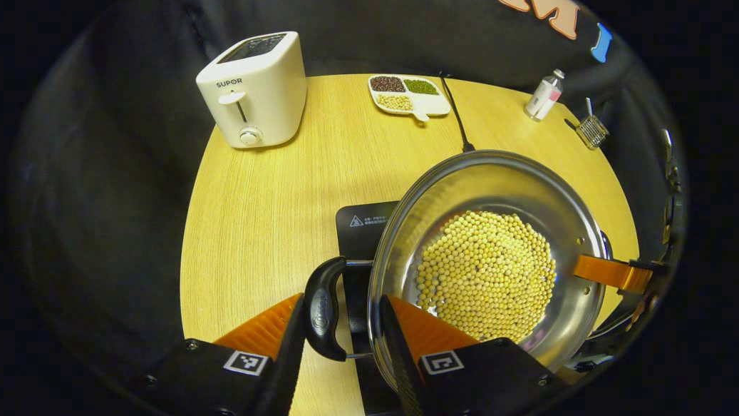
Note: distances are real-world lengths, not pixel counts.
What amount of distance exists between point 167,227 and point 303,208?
0.828 ft

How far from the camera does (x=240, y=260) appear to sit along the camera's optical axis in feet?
0.791

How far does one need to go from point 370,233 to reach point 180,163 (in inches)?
15.03

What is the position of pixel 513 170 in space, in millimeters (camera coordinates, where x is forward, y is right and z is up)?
(196, 147, 41)

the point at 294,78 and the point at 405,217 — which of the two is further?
the point at 294,78

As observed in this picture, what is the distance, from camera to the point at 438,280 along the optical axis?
0.195m

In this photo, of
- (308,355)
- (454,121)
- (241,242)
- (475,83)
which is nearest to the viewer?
(308,355)

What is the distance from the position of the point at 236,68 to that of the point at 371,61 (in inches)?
14.12

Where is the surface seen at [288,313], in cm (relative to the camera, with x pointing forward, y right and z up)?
(11.3, -4.5, -7.0)

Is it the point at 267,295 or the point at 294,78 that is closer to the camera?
the point at 267,295

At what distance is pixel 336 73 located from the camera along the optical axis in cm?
46.1

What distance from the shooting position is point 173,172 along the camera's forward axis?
0.963 ft

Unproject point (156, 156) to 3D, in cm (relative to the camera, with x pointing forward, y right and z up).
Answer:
(25.0, -35.7, 9.8)

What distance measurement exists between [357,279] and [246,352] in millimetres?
143

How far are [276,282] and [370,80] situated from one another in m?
0.466

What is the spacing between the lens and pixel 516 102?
1.600 ft

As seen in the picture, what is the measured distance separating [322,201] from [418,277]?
0.164 m

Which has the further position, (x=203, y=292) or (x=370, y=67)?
(x=370, y=67)

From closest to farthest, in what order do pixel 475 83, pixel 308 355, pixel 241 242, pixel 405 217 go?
pixel 405 217 → pixel 308 355 → pixel 241 242 → pixel 475 83

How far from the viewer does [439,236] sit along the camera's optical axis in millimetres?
216

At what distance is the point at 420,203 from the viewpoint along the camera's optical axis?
17.5 centimetres

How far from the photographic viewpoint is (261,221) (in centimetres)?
26.9

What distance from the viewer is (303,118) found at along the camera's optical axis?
367 millimetres
